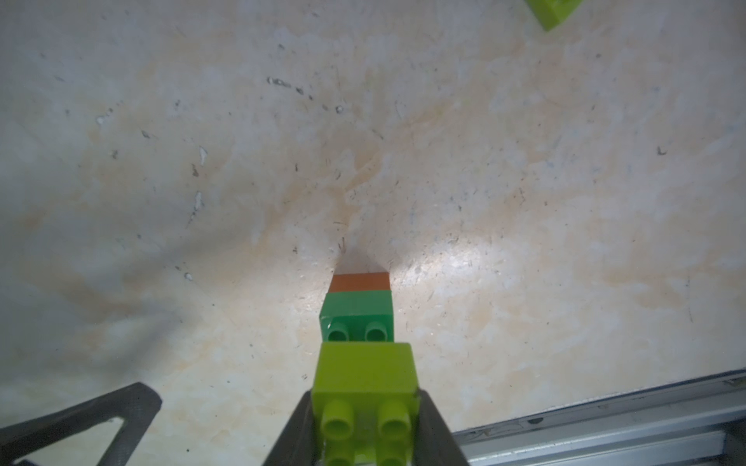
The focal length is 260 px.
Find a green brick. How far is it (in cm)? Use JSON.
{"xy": [356, 317], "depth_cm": 10.8}
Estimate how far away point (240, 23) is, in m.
0.111
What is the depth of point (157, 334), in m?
0.166
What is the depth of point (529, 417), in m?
0.180
